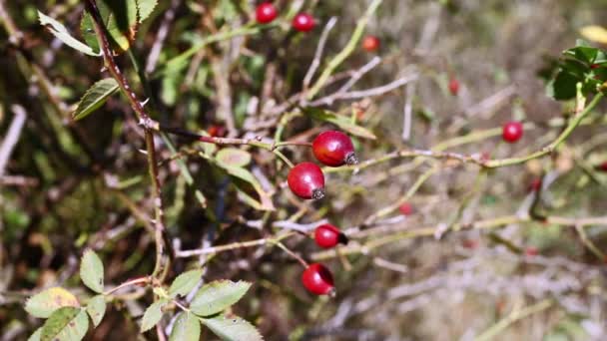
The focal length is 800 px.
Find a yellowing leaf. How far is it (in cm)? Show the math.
Position in the image: (50, 302)
Endpoints: (25, 308), (75, 296)
Size in pixels = sqrt((75 - 25)^2 + (308 - 296)^2) = 51 px
Physical size: about 1.7 cm
Distance from the camera = focal length * physical size / size in pixels = 800 * 1.7 / 51 = 26.7 cm
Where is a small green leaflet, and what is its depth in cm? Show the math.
Position in the image: (64, 35)
Endpoints: (38, 15), (99, 56)
Size in pixels = sqrt((99 - 38)^2 + (56 - 15)^2) = 73 px
Physical size: about 2.2 cm
Distance from the camera = focal length * physical size / size in pixels = 800 * 2.2 / 73 = 24.1 cm
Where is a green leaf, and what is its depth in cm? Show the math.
Position in the image: (338, 122)
Endpoints: (303, 108), (375, 137)
Size in pixels = sqrt((375 - 303)^2 + (137 - 108)^2) = 78 px
Physical size: about 2.9 cm
Distance from the camera = focal length * physical size / size in pixels = 800 * 2.9 / 78 = 29.7 cm
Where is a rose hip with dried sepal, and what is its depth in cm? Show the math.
Position in the image: (333, 149)
Endpoints: (312, 141), (357, 159)
Size in pixels = sqrt((357 - 312)^2 + (159 - 141)^2) = 48 px
Physical size: about 1.4 cm
Distance from the camera = focal length * physical size / size in pixels = 800 * 1.4 / 48 = 23.3 cm
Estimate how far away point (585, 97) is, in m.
0.281
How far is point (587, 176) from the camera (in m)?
0.395
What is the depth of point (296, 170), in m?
0.236
